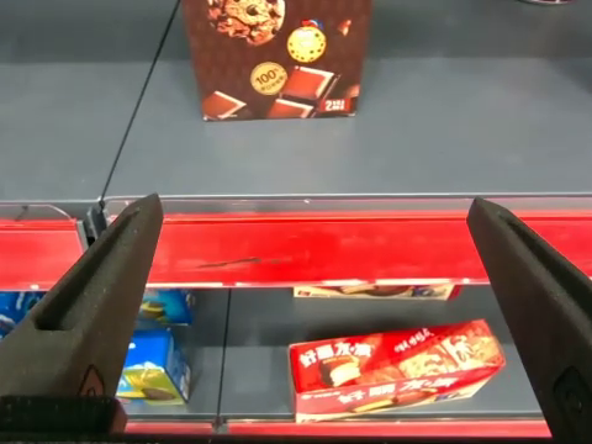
From where the picture was taken, the red rail seen at (316, 247) is about 205 mm away.
From where the picture was taken, pixel (516, 283) is about 98 mm away.
From where the picture was taken, the red carton seen at (397, 358) is about 439 mm away.
